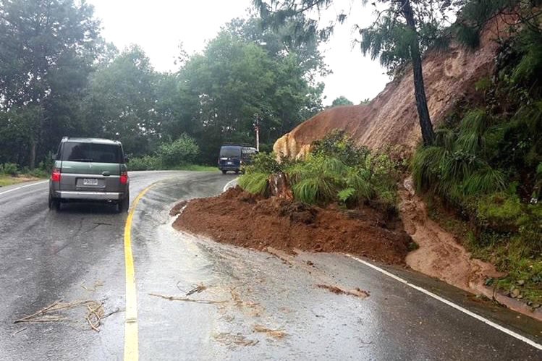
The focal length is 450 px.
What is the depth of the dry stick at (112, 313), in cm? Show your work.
Edges: (102, 317), (120, 309)
True span ≈ 21.6 cm
Span in the image = √((120 - 102)² + (317 - 309)²) = 20 px
Distance from the camera = focal length × true span / span in the image = 450 × 21.6 / 20 = 486.0 cm
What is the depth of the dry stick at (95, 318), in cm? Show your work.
Edges: (95, 300), (94, 330)
True span ≈ 31.8 cm
Span in the image = √((95 - 94)² + (330 - 300)²) = 30 px
Distance from the camera = focal length × true span / span in the image = 450 × 31.8 / 30 = 477.0 cm
